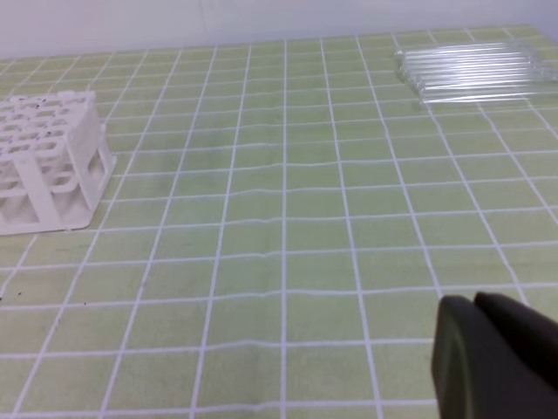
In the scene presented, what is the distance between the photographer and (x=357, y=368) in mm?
288

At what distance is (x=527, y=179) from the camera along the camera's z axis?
0.416m

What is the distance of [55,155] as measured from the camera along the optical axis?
38.7 centimetres

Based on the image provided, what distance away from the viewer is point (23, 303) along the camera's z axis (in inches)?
13.86

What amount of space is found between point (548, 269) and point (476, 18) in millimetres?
484

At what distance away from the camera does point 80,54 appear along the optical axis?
2.429 ft

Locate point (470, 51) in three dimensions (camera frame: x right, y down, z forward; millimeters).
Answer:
(238, -205, 634)

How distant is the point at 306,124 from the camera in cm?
52.2

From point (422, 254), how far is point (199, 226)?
164mm

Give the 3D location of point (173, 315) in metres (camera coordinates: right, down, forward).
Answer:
(-0.060, 0.057, 0.331)

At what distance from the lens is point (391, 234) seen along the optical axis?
0.377 m

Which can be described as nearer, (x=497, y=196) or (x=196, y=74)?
(x=497, y=196)

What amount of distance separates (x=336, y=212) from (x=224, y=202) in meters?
0.090

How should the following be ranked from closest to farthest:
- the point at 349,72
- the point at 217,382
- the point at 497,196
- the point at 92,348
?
1. the point at 217,382
2. the point at 92,348
3. the point at 497,196
4. the point at 349,72

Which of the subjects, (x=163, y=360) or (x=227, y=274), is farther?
(x=227, y=274)

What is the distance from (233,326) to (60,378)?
0.101 m

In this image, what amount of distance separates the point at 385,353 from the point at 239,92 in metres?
0.389

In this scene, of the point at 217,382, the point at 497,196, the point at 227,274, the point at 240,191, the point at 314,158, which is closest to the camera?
the point at 217,382

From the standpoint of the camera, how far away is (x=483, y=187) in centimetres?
41.3

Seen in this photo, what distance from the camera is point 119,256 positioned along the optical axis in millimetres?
382

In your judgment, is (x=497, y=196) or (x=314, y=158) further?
(x=314, y=158)

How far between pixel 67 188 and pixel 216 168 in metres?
0.129

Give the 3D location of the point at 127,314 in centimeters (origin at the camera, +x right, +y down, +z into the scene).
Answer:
(-8.9, 5.7, 33.5)
